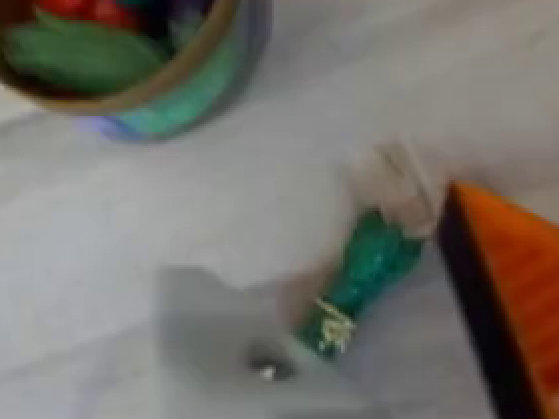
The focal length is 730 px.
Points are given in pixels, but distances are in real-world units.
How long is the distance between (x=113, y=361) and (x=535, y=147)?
0.812ft

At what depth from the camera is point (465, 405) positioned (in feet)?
1.201

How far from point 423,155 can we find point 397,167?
0.014 m

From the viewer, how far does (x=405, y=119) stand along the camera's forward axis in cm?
38.8

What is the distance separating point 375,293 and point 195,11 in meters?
0.163

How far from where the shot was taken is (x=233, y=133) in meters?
0.403

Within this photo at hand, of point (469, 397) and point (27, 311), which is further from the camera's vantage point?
point (27, 311)

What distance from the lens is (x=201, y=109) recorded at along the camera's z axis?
371 millimetres

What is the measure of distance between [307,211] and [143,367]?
12.3cm

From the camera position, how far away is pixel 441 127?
384mm

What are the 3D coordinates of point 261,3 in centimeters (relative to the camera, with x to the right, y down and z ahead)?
(-1.0, -11.5, 40.4)

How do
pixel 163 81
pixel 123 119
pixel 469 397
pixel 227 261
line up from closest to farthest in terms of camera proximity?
1. pixel 163 81
2. pixel 123 119
3. pixel 469 397
4. pixel 227 261

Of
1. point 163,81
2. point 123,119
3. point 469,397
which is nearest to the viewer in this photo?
point 163,81

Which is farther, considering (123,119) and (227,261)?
(227,261)

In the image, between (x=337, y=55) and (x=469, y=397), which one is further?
(x=337, y=55)

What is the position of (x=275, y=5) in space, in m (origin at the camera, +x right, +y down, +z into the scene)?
(-0.003, -0.115, 0.407)

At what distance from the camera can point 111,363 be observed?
15.66 inches

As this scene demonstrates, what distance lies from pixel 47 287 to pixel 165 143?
4.22 inches

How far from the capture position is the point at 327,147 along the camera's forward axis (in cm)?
39.3

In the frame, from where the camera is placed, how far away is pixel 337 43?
1.308ft

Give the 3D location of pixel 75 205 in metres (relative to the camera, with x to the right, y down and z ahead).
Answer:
(-0.118, -0.002, 0.413)

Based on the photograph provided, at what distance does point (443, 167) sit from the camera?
38.2 cm

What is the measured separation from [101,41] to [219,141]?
90 mm
